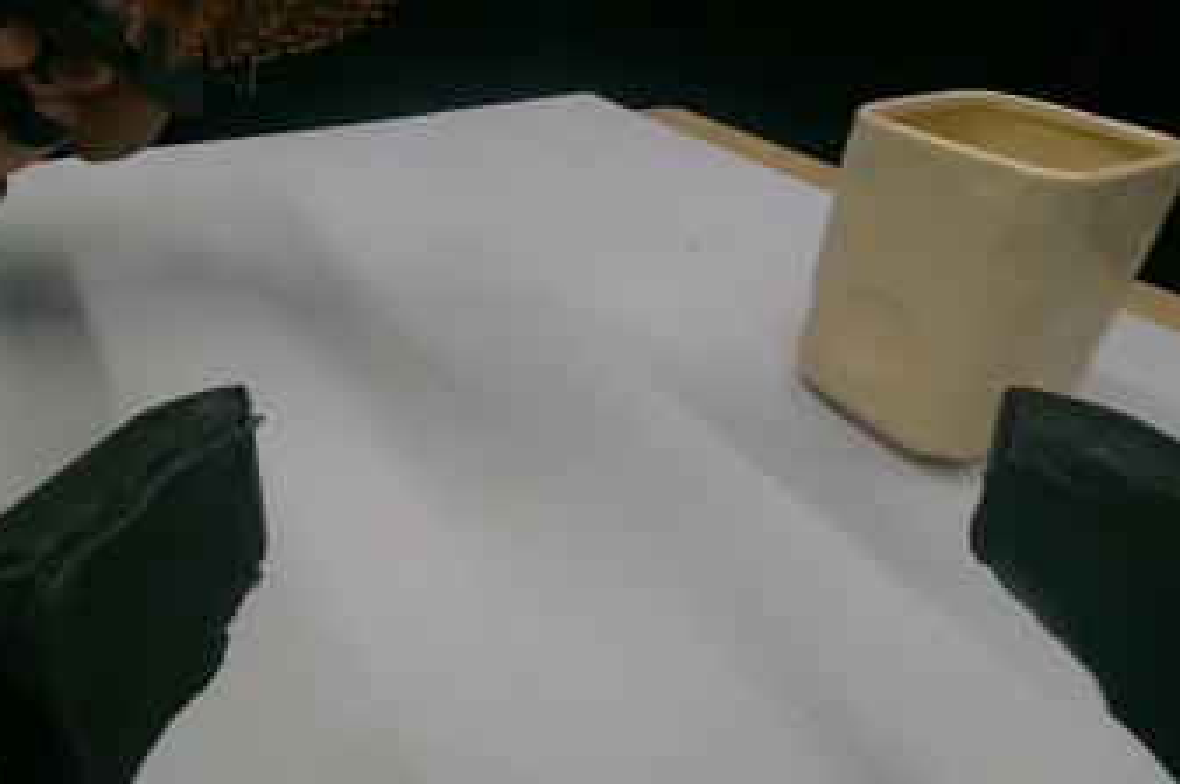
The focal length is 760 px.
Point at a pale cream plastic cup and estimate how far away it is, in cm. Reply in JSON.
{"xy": [1003, 190], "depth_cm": 21.5}
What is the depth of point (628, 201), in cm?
47.4
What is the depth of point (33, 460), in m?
0.259
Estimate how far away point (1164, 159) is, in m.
0.224
